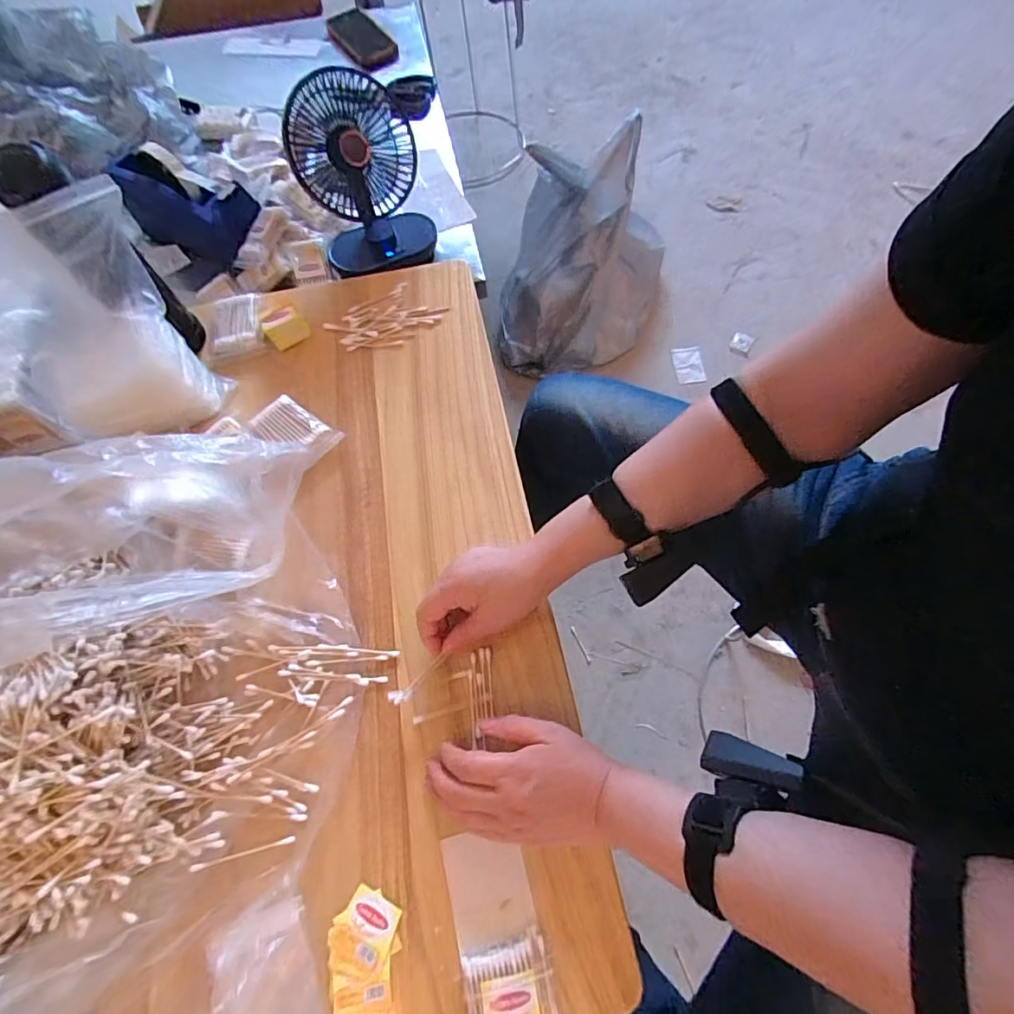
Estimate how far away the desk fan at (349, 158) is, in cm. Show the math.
Edges: (331, 65), (383, 271)
True size ≈ 27.6 cm
Size in the image = √((383 − 331)² + (271 − 65)²) = 212 px
Focal length ≈ 520 px
Depth = focal length × true size / size in the image = 520 × 27.6 / 212 = 67.7 cm
